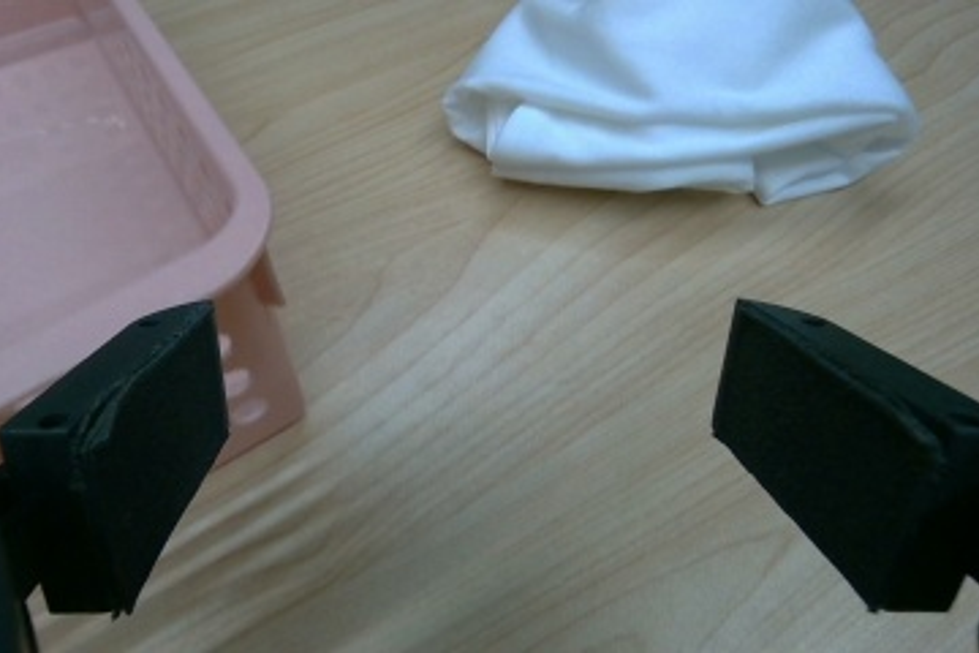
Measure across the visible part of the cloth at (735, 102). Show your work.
Actual span ≈ 15.0 cm
Edge pixels: (444, 102), (909, 102)
Span in pixels = 909 − 444 = 465 px
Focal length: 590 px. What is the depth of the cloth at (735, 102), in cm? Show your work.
Depth = focal length × actual span ÷ span in pixels = 590 × 15.0 ÷ 465 = 19.0 cm
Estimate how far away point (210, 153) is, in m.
0.113
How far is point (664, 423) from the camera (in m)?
0.167
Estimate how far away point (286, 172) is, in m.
0.231
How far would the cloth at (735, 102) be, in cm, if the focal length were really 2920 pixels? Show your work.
Depth = focal length × actual span ÷ span in pixels = 2920 × 15.0 ÷ 465 = 94.2 cm
